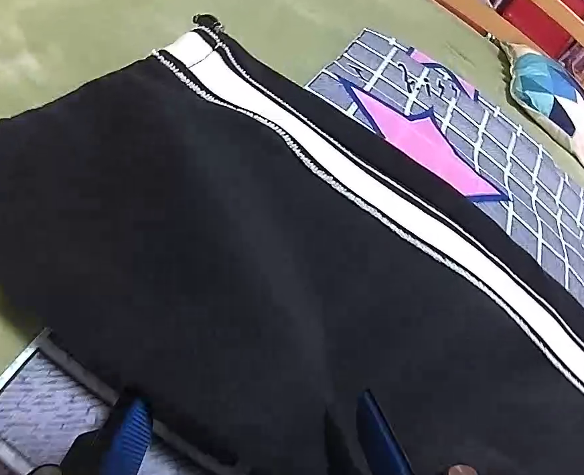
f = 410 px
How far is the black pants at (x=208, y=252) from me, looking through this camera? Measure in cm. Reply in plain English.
Close to 14.7 cm.
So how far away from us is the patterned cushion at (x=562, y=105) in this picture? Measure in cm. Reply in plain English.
Its depth is about 64.1 cm.
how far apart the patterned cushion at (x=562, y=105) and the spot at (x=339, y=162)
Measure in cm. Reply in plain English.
That's roughly 67.4 cm.
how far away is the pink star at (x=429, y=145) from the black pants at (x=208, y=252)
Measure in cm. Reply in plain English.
26.6 cm or so.
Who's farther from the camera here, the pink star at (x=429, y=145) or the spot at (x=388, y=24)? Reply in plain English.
The spot at (x=388, y=24) is farther.
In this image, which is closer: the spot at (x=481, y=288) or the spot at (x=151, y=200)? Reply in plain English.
Looks like the spot at (x=151, y=200).
